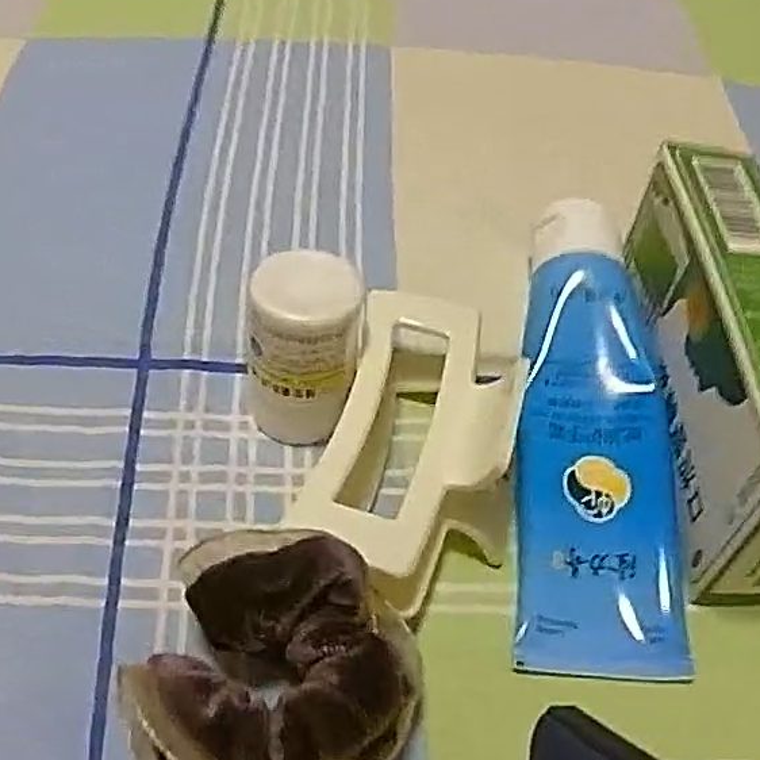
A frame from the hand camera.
- Want the blue tube closer to the image centre? Push it from which side, left or right?
= right
- If the wrist turned the camera toward the blue tube, would it be turning right or left?
= right
